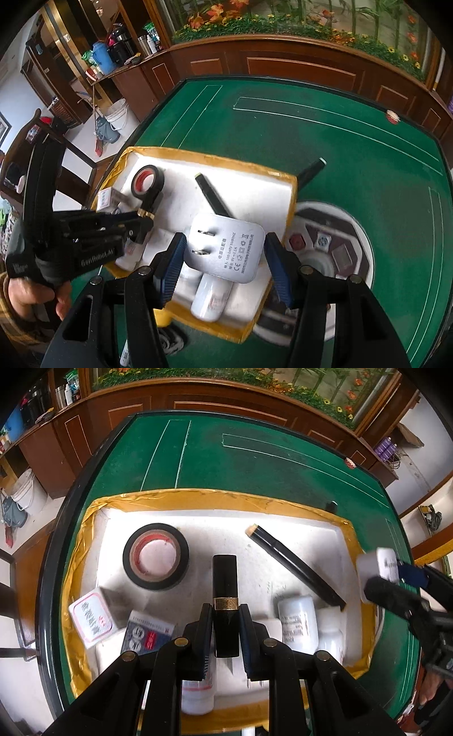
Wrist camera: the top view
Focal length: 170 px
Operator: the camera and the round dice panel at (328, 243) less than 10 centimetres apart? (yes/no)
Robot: no
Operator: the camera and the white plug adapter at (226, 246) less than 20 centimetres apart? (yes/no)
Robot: yes
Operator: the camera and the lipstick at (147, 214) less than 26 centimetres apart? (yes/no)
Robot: yes
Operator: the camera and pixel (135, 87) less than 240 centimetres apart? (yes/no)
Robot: yes
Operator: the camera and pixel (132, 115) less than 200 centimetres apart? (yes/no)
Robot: yes
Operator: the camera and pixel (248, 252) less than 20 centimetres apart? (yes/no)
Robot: yes
